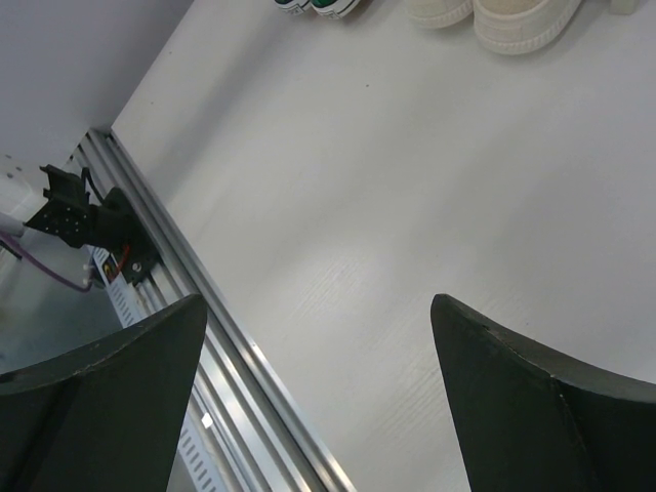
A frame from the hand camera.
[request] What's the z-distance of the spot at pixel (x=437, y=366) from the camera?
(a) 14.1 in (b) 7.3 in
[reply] a
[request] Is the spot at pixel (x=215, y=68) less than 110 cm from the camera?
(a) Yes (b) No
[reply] a
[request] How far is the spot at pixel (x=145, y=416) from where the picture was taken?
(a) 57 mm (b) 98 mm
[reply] b
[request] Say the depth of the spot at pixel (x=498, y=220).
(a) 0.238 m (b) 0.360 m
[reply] b
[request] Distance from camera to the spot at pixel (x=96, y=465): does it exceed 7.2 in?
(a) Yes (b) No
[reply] b
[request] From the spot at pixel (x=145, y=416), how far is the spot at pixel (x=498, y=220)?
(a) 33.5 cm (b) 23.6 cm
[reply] a
